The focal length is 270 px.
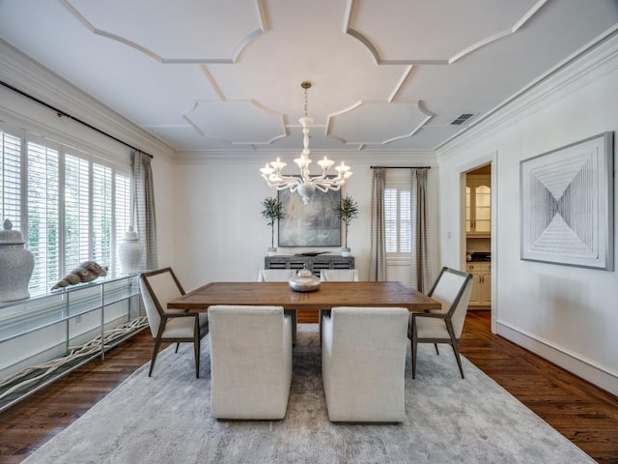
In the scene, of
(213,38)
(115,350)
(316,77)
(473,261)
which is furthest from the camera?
(473,261)

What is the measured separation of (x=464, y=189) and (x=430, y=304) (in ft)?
9.61

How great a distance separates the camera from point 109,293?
3418 mm

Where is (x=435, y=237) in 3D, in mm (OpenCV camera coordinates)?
(2351, 98, 5035)

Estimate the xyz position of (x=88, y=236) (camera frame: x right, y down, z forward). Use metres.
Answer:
(-2.51, 0.05, 3.09)

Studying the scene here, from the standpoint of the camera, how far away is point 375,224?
4938mm

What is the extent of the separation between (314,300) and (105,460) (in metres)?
1.58

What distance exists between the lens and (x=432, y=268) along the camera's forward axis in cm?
502

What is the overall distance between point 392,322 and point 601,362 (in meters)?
2.07

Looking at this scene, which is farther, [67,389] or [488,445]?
[67,389]

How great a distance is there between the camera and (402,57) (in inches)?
88.1

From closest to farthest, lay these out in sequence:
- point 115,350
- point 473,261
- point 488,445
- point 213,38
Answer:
1. point 488,445
2. point 213,38
3. point 115,350
4. point 473,261

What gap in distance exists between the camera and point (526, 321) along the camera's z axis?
10.0ft

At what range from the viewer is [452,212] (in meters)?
4.59

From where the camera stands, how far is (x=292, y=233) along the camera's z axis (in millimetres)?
5000

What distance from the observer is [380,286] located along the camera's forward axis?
2.82 metres

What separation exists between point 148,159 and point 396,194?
416cm

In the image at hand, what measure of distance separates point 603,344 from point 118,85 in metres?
4.94

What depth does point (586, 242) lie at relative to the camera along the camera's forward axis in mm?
2361

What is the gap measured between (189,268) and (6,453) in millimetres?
3550

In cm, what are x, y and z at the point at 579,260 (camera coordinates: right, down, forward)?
(242, 25, 243)

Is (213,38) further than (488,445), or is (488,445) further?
(213,38)

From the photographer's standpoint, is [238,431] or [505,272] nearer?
[238,431]
